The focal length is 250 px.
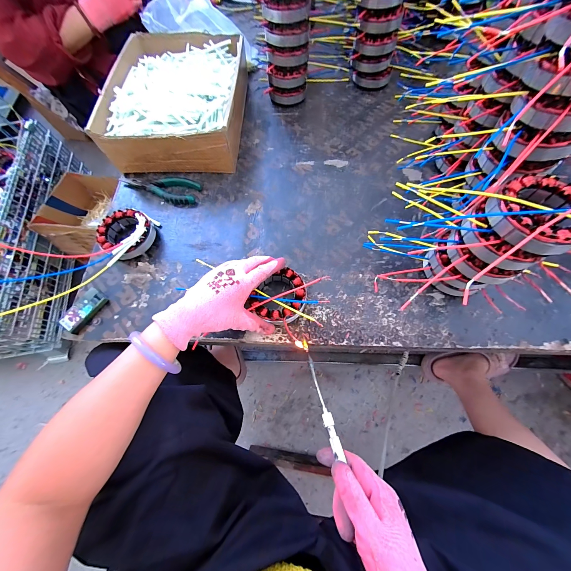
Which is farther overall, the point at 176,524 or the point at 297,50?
the point at 297,50

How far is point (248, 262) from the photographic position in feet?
1.107

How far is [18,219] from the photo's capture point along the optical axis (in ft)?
2.559

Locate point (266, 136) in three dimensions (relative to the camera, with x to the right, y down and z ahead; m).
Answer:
(-0.041, -0.318, 0.529)

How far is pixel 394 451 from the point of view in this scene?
75.5 centimetres

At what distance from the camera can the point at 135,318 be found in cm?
38.2

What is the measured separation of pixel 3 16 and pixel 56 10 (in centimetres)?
10.2

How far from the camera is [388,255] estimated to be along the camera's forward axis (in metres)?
0.407

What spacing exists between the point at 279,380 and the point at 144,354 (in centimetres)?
67.3

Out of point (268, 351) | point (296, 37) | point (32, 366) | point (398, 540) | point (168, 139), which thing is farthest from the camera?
point (32, 366)

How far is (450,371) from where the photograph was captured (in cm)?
63.0

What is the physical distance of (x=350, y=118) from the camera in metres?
0.547

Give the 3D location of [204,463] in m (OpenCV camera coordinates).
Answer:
(-0.111, 0.247, 0.342)

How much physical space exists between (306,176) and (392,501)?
0.494m

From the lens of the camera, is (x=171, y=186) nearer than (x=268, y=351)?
Yes

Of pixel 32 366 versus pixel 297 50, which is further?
pixel 32 366

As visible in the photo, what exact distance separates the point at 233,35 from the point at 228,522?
861 mm

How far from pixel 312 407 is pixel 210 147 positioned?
2.609ft

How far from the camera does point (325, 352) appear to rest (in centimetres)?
74.0

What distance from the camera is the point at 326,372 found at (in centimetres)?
84.8

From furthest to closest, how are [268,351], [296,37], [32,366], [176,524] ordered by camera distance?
1. [32,366]
2. [268,351]
3. [296,37]
4. [176,524]

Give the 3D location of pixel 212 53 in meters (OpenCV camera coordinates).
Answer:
(-0.156, -0.493, 0.526)

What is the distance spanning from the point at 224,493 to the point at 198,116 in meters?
0.595
